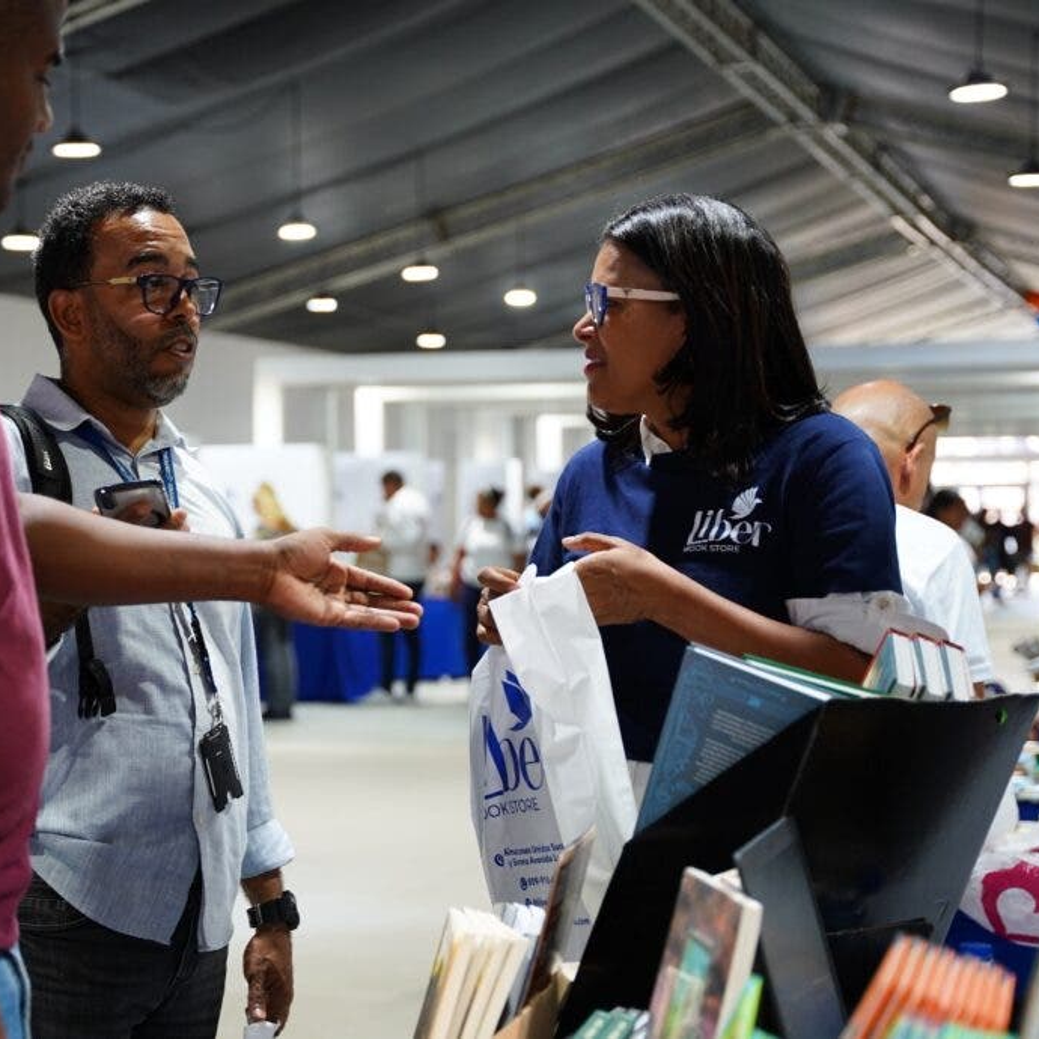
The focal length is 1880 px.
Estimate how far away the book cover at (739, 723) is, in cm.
136.2
